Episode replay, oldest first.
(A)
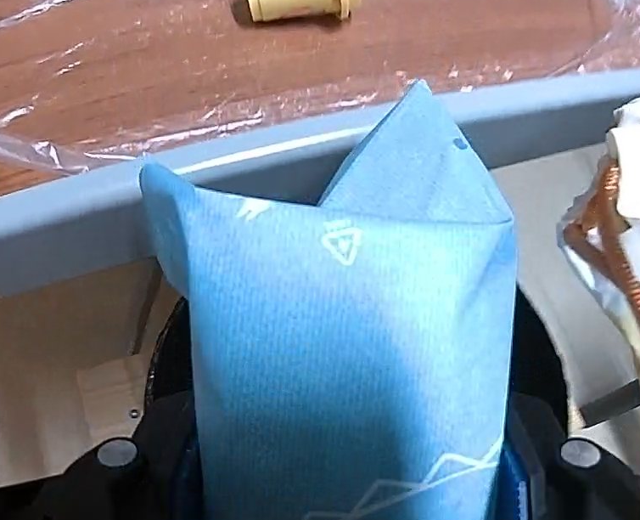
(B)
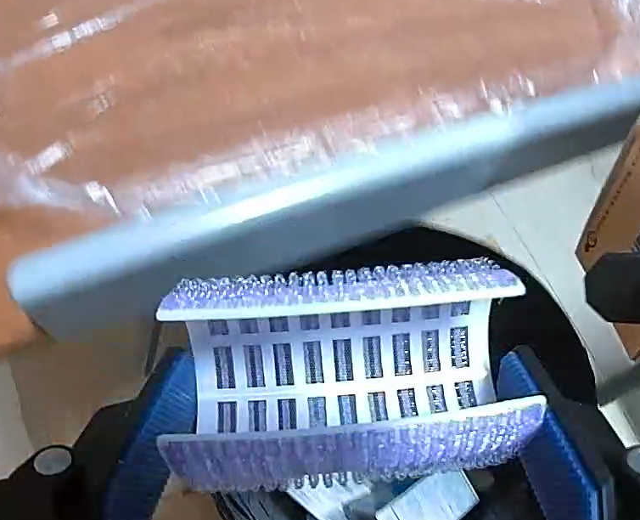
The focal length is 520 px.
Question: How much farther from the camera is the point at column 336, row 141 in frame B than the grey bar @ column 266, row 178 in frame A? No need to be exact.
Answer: 4 centimetres

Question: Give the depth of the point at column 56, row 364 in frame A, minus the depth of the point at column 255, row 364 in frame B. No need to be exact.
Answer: 65 centimetres

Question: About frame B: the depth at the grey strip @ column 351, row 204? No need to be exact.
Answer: 15 centimetres

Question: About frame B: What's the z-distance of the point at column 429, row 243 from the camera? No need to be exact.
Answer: 32 centimetres

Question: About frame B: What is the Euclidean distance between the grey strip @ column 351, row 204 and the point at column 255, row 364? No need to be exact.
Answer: 7 centimetres

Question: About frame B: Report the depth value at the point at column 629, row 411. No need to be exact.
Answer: 91 centimetres

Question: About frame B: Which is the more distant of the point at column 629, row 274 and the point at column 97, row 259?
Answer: The point at column 97, row 259

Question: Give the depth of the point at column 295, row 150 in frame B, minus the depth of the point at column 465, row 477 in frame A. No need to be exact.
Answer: 10 centimetres

